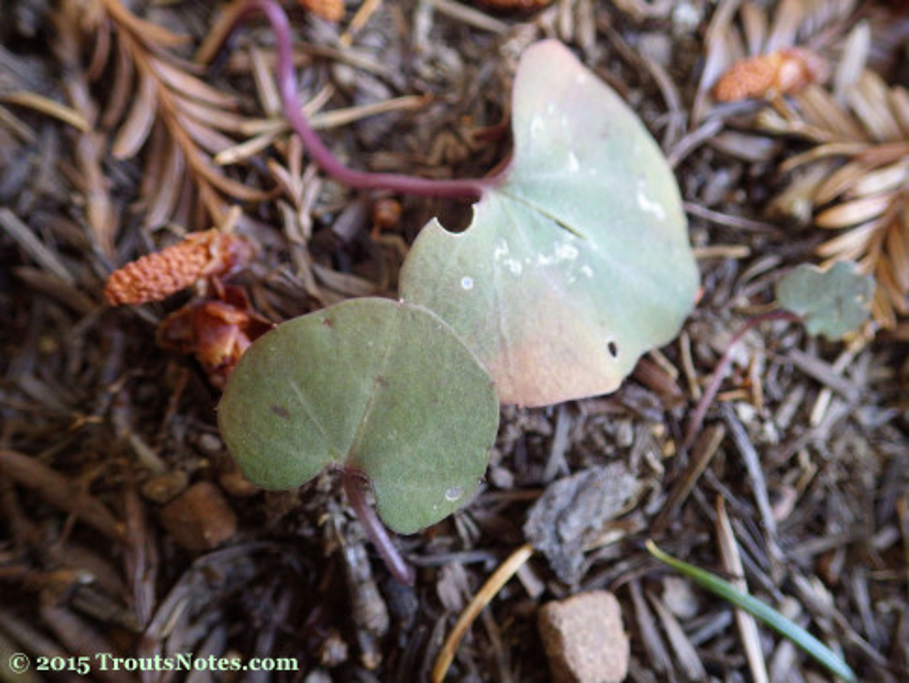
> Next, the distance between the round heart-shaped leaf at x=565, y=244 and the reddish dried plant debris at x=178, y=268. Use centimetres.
3.9
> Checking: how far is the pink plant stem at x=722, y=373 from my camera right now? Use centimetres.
8.6
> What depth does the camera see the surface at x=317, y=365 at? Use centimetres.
6.4
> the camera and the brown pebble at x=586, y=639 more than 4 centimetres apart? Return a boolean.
true
